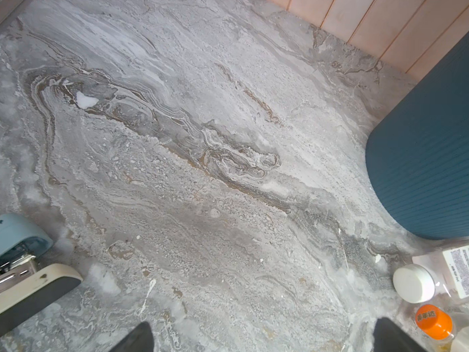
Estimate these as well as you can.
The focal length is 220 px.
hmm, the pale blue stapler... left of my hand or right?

left

